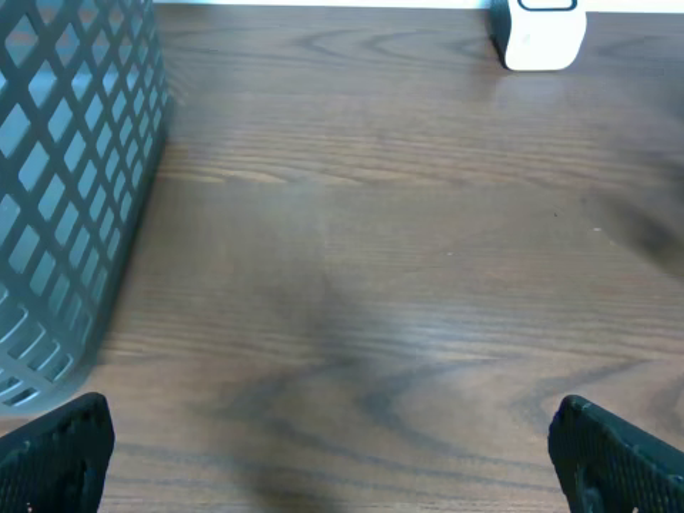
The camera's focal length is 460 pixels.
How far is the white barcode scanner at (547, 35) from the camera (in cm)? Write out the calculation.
True size ≈ 10.5 cm
Endpoints: (492, 35), (583, 35)
Size in the image = 583 - 492 = 91 px
Distance from the camera = focal length · true size / size in the image = 460 · 10.5 / 91 = 53.1 cm
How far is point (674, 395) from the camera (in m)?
0.338
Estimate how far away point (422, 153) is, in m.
0.479
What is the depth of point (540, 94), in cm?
54.0
